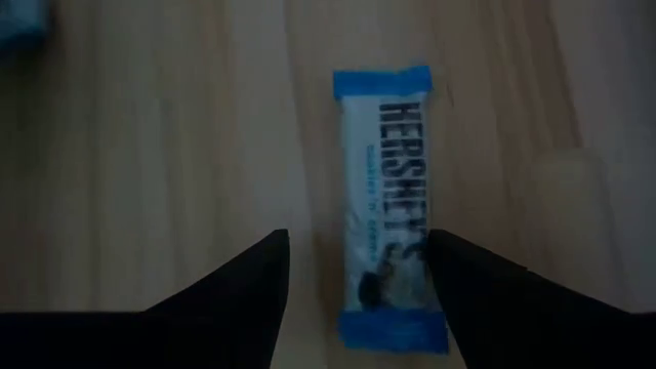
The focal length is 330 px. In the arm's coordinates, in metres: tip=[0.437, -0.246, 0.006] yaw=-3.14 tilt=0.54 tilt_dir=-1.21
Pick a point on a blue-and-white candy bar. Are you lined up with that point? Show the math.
Blue-and-white candy bar: at (390, 206)
Where the gripper would land: (362, 243)
Gap right in the picture ≈ 0.010 m
Gap up in the picture ≈ 0.011 m
Picture right, in the arm's axes = (cos(yaw), sin(yaw)) = (cos(-3.14), sin(-3.14)) = (-1.000, -0.002)
Picture up, in the arm's axes = (-sin(yaw), cos(yaw)) = (0.002, -1.000)
Move = gap right × picture right + gap up × picture up = 0.010 × (-1.000, -0.002) + 0.011 × (0.002, -1.000) = (-0.010, -0.011) m
Goal = tip + move = (0.437, -0.246) + (-0.010, -0.011) = (0.427, -0.257) m
Distance to move = √((-0.010)² + (-0.011)²) = 0.015 m
Lined up (within 0.02 m)? 0.015 < 0.02, so yes
